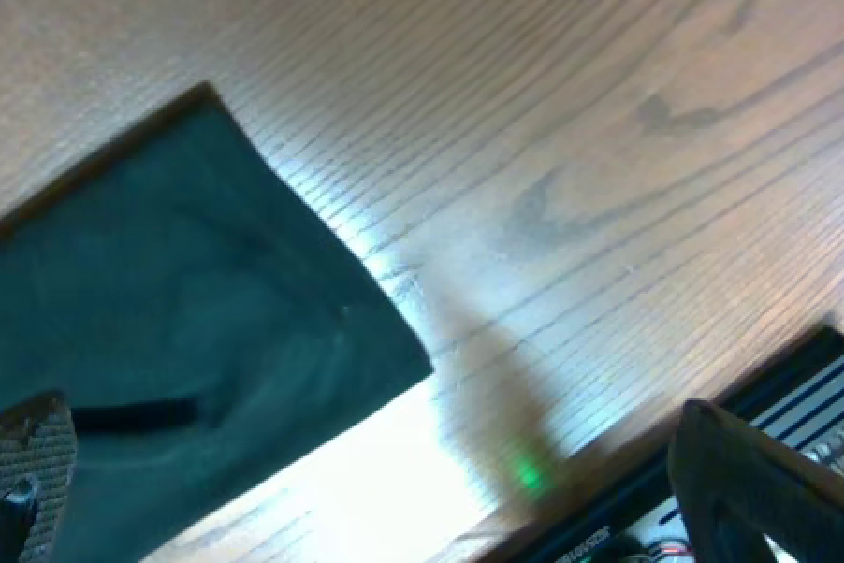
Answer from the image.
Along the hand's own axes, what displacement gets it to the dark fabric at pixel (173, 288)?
Left by 3.2 inches, down by 2.1 inches and forward by 5.5 inches
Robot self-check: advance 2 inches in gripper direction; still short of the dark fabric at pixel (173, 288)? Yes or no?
Yes
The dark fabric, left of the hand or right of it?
Left
